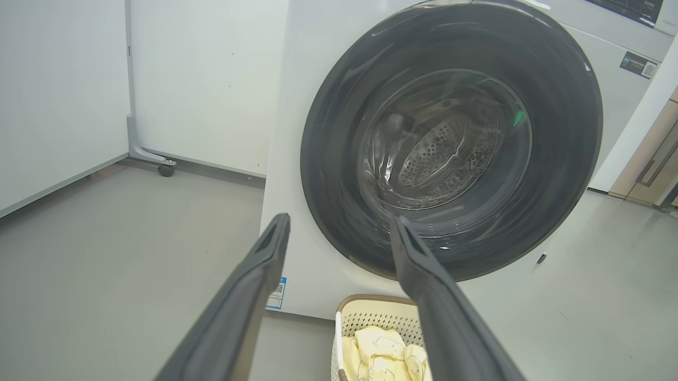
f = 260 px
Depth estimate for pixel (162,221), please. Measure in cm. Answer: 81.3 cm
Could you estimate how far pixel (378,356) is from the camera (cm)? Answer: 48.3 cm
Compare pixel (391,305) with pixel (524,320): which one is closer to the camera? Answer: pixel (391,305)
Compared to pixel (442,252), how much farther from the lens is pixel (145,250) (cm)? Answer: 20.1 cm
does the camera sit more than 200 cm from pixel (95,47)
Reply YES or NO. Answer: NO
